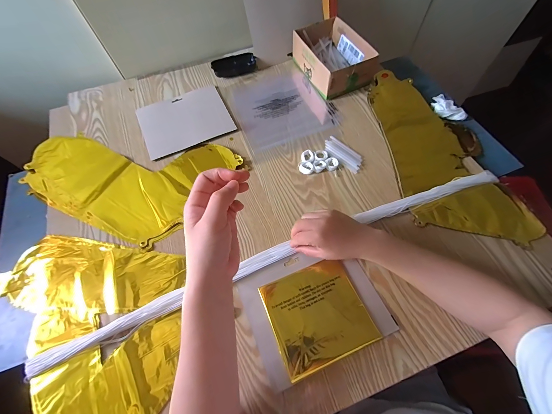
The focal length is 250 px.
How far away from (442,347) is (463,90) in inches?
65.37

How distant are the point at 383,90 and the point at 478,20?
3.561 feet

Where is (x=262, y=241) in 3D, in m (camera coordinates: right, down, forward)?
(-0.023, 0.061, 0.440)

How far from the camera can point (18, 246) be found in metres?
0.520

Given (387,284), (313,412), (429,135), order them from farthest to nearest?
(429,135) > (387,284) > (313,412)

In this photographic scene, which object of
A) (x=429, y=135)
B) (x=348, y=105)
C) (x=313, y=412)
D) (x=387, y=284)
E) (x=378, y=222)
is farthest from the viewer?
(x=348, y=105)

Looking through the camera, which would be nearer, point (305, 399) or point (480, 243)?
point (305, 399)

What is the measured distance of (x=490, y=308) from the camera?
31.3 cm

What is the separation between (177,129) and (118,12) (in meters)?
0.282

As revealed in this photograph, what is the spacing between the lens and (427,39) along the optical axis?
4.573 ft

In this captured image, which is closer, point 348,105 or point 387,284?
point 387,284

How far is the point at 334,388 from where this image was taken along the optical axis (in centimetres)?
33.8

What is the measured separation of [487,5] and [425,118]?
1092 mm

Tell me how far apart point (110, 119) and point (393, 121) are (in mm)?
654

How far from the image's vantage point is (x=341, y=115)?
57.2 cm

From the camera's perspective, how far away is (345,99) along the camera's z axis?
1.963ft

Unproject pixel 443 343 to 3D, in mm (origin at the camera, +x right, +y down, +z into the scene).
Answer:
(236, 192, 357)

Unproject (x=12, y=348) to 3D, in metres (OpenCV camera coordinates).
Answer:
(-0.419, 0.224, 0.401)

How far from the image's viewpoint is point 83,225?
47.3 centimetres

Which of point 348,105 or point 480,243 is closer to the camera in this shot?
point 480,243

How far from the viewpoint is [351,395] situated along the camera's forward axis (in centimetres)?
33.2

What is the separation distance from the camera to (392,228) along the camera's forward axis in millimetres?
440

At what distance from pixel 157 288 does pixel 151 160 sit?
27.3 cm
